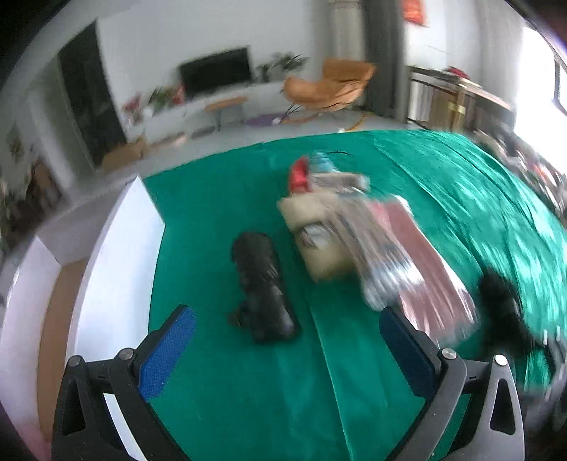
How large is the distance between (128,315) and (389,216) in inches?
12.46

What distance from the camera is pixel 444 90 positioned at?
3.988 feet

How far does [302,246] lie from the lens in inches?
9.16

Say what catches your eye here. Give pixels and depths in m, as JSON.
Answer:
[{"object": "black roll", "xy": [261, 286], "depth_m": 0.184}, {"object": "green counter", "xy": [219, 390], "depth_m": 0.158}]

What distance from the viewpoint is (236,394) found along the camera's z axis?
15.5 centimetres

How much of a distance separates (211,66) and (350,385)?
116.55 inches

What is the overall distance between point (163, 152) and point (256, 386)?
8.548 feet

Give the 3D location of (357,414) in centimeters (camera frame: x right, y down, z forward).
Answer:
(5.9, 14.2, 13.2)

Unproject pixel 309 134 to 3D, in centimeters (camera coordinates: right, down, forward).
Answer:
(21.3, -98.0, 179.1)

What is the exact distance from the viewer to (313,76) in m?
2.163

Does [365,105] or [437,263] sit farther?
[365,105]

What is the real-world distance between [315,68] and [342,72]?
0.696 metres

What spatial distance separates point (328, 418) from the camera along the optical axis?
134 mm

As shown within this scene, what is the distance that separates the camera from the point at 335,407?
14.0cm

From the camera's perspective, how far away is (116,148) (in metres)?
2.139

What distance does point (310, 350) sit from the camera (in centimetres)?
17.8

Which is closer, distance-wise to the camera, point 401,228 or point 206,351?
point 206,351

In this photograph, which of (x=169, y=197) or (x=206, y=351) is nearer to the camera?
(x=206, y=351)
